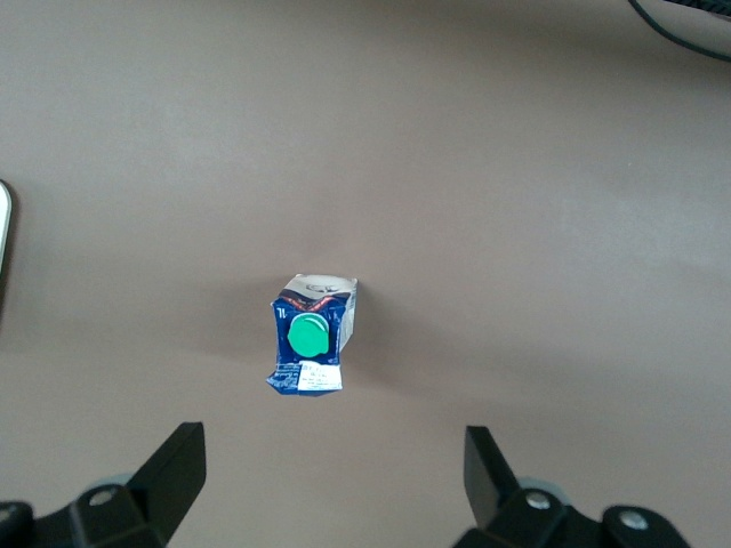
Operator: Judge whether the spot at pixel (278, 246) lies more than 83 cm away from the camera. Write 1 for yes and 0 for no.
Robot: 0
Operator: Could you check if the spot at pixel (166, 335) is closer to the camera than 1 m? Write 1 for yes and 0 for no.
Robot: 1
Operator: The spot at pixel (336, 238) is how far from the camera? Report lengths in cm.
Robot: Close to 53.7 cm.
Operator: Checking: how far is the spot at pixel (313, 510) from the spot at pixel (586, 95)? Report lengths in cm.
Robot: About 61.8 cm, straight-line.
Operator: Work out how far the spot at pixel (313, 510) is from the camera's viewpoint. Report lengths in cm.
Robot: It's roughly 57.5 cm from the lens.
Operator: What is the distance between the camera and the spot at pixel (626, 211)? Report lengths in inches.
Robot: I'd say 20.8 in.
